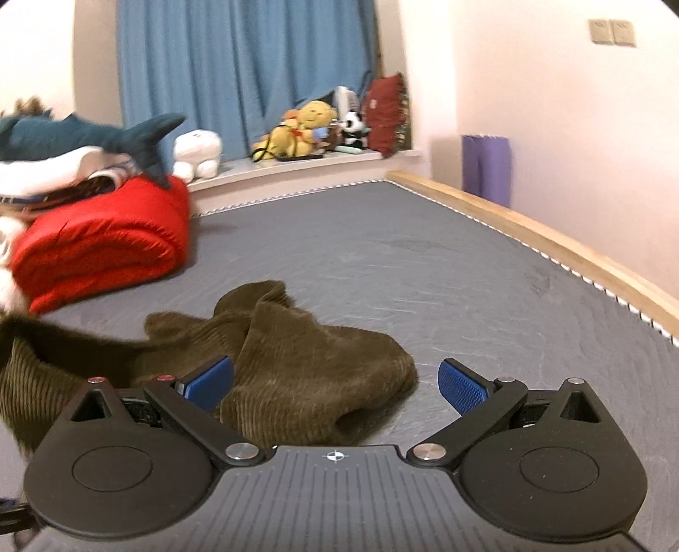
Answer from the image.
Measured point to point, the purple rolled mat at (486,168) and the plain wall at (551,106) are 0.38 m apart.
Given the grey quilted mattress at (424,263) and the dark red cushion at (386,113), the farther one from the lens is the dark red cushion.
Ranking the plain wall at (551,106) and the purple rolled mat at (486,168) by depth, the farther comes out as the purple rolled mat.
Seen from the camera, the grey bed at (446,263) lies at a depth of 0.69 m.
The segment joining the dark red cushion at (386,113) and pixel (511,118) has a length of 0.56 m.
The pale wooden bed rail at (551,237) lies at roughly 0.66 m from the camera.
Along the camera's viewing axis, pixel (588,128) is 0.72 m out.
